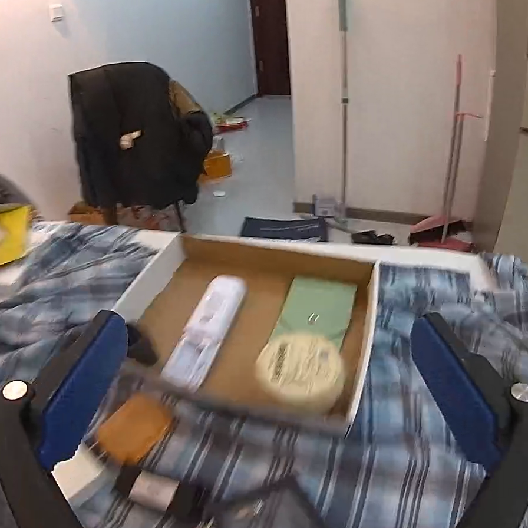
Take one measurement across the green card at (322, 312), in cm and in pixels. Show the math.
Real span ~ 7.2 cm
Opposite edges: (281, 307), (351, 317)
Span in the image = sqrt((351 - 281)**2 + (317 - 307)**2) = 71 px
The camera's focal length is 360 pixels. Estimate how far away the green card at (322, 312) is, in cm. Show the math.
Distance = focal length * real span / span in the image = 360 * 7.2 / 71 = 36.5 cm
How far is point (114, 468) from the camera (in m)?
0.220
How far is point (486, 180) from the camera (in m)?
1.383
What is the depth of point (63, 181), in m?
1.875
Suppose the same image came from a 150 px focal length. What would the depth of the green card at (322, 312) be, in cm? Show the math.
Distance = focal length * real span / span in the image = 150 * 7.2 / 71 = 15.2 cm
